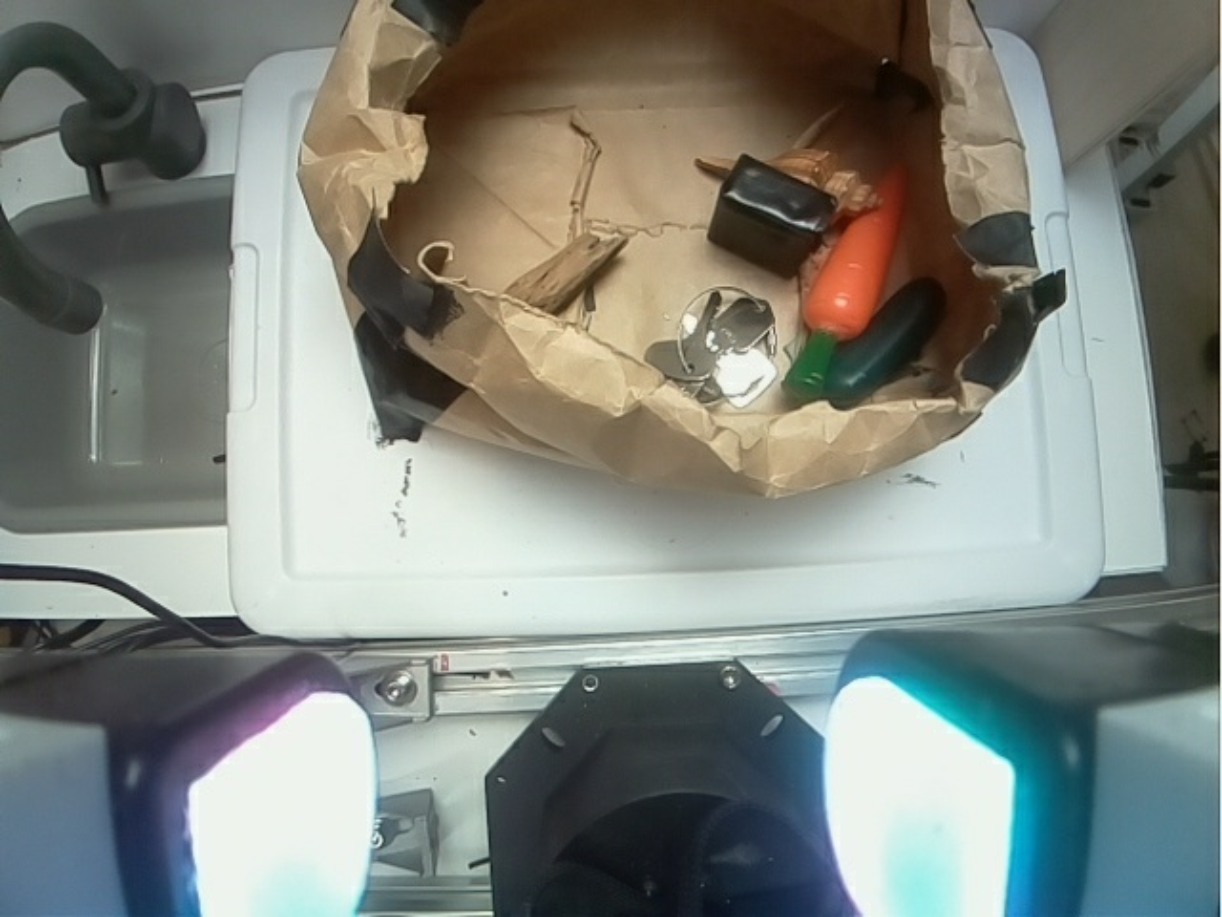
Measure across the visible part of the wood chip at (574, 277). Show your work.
Actual size ≈ 2.1 cm
Opposite edges: (556, 252), (584, 291)
Apparent size = √((584 - 556)² + (291 - 252)²) = 48 px
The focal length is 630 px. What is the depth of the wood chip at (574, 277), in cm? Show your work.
Distance = focal length × actual size / apparent size = 630 × 2.1 / 48 = 27.6 cm
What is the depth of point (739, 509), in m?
0.29
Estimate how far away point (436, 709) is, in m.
0.29
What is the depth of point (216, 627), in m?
0.30
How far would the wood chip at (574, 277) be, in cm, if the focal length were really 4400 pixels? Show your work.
Distance = focal length × actual size / apparent size = 4400 × 2.1 / 48 = 192.5 cm
